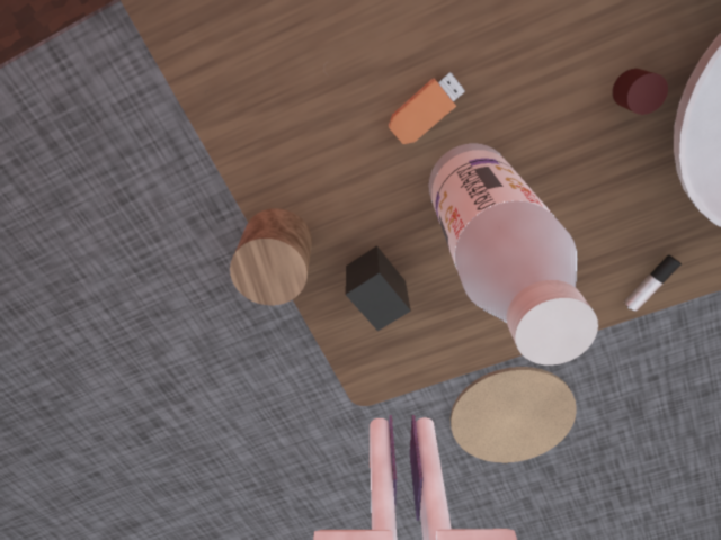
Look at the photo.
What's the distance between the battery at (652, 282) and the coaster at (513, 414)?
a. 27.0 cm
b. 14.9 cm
b
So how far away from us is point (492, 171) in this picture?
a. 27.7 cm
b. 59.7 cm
a
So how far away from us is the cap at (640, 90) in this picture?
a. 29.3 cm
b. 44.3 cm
a
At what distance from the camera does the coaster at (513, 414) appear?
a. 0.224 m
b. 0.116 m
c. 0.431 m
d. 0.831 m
c
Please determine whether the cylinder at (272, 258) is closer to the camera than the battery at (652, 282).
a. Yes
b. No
a
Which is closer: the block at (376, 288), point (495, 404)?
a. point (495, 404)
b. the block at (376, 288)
b
